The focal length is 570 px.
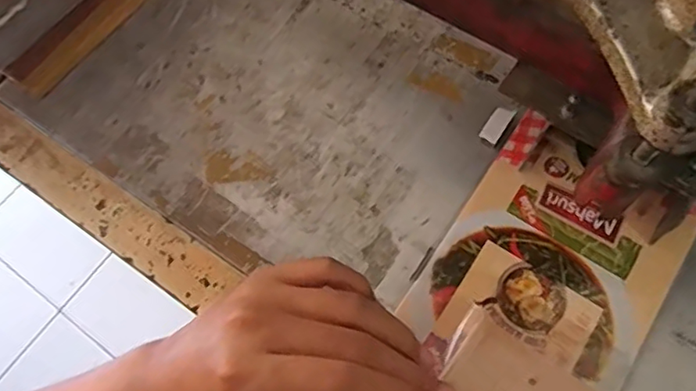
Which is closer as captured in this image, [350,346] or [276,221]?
[350,346]

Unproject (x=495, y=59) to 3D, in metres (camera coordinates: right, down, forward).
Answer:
(0.103, -0.095, 0.399)

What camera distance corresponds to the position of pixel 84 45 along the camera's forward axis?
411 mm

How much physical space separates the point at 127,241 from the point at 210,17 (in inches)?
6.88

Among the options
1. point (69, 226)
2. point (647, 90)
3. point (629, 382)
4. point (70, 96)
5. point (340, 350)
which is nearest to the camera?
point (647, 90)

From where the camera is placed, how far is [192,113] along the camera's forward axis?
392 mm

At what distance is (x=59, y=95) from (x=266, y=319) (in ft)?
0.831

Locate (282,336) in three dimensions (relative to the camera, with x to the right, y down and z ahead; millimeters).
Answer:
(-29, 63, 255)

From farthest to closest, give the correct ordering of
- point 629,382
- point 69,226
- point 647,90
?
point 69,226 > point 629,382 > point 647,90

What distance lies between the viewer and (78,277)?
1.315m

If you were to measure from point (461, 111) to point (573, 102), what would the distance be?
74 mm

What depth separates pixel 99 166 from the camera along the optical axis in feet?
1.249

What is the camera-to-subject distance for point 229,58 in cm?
40.8

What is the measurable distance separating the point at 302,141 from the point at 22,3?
0.207 metres

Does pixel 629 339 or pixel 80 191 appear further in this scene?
pixel 80 191

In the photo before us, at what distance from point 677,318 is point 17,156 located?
430mm

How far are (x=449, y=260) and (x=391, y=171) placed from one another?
2.71 inches

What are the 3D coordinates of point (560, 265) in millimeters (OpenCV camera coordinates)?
(125, 41, 338)

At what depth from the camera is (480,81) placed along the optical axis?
39.4cm

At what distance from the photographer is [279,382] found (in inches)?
9.53

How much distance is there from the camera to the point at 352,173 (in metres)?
0.370

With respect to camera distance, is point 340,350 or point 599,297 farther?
point 599,297

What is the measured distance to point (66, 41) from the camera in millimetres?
407
